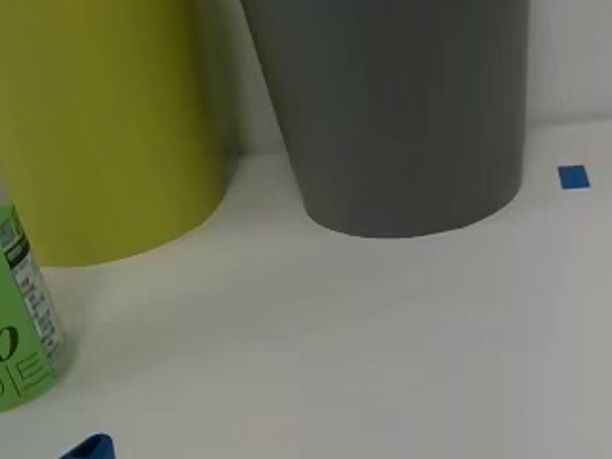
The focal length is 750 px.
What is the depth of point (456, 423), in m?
0.32
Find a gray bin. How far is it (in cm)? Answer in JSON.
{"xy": [389, 21], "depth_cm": 40.1}
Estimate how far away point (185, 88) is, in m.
0.49
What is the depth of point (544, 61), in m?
0.60
